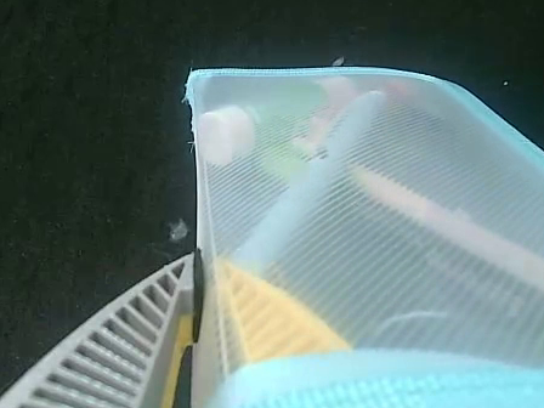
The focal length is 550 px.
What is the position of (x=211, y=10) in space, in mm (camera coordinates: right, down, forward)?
(-28, -89, 251)

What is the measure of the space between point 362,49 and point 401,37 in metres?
0.019

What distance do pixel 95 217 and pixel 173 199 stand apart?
0.117ft

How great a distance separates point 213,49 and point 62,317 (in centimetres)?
13.8

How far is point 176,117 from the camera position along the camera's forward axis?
248 mm

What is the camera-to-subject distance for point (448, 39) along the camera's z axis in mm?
255

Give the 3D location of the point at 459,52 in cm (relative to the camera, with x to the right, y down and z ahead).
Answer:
(8.6, -6.9, 25.5)

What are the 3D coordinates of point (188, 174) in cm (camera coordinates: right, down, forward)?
(-3.7, -1.3, 24.7)

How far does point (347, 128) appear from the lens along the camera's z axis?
21.8 centimetres

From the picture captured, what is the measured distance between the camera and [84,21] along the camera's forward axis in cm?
24.8

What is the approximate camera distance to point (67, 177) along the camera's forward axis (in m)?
0.246

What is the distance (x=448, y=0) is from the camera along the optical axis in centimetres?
25.7

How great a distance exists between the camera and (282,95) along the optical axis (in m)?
0.233

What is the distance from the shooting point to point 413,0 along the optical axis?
10.08 inches

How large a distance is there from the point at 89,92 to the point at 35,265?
0.081 meters

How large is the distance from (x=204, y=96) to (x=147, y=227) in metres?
0.064

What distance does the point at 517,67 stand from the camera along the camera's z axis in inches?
10.10

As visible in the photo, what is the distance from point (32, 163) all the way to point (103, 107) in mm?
41
